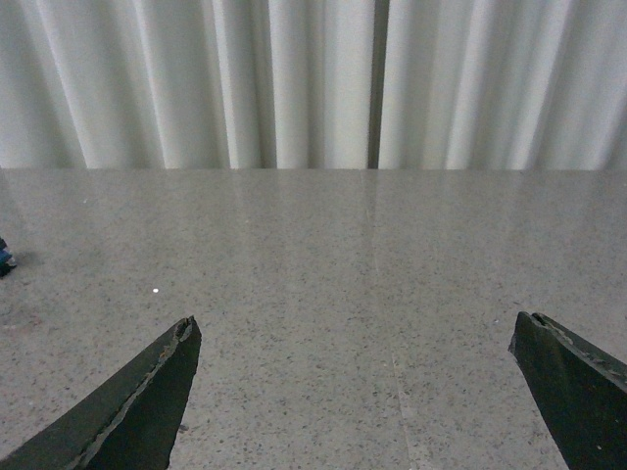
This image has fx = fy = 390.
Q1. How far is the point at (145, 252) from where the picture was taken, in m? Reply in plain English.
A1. Measured from the camera, the point at (145, 252) is 0.436 m away.

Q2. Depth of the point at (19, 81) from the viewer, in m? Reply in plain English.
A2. Measured from the camera, the point at (19, 81) is 0.642 m away.

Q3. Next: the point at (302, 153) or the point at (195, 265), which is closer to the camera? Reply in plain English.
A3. Weighing the point at (302, 153) against the point at (195, 265) for camera distance, the nearer is the point at (195, 265).

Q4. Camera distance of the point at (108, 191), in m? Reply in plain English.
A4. The z-distance from the camera to the point at (108, 191) is 0.587 m.

